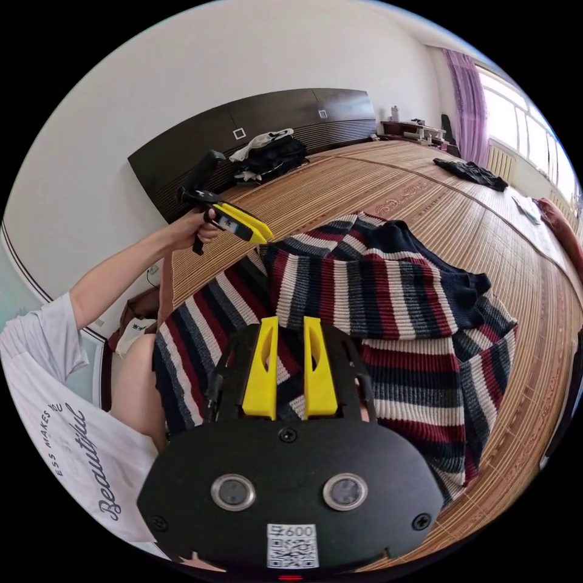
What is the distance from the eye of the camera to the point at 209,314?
0.375m

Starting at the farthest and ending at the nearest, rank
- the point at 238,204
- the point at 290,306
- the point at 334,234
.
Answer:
the point at 238,204 > the point at 334,234 > the point at 290,306

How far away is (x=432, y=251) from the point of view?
1.024ft

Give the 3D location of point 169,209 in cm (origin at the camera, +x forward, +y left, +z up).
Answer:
(107.5, 97.2, 72.6)

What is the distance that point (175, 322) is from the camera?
0.393 metres

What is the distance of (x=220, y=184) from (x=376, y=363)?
5.013ft

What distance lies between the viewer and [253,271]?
1.356ft

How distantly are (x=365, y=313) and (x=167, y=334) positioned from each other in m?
0.462

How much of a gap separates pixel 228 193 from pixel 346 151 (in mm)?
934

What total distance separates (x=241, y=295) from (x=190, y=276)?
26.1 cm

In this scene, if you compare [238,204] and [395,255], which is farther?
[238,204]

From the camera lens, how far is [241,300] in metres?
0.370

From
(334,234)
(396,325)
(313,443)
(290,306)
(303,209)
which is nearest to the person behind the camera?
(313,443)

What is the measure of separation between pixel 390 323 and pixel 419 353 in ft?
0.222

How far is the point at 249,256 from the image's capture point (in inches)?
17.72

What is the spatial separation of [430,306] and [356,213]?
1.086ft

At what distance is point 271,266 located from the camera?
0.356 metres

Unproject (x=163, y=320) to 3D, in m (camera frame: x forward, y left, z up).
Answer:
(0.430, 0.375, -0.065)

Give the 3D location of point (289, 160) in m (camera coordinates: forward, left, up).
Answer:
(0.814, -0.004, 0.820)

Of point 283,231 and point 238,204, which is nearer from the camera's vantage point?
point 283,231

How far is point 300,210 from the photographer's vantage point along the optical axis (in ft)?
1.796

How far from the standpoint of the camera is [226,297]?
0.389 meters

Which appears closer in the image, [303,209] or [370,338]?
[370,338]
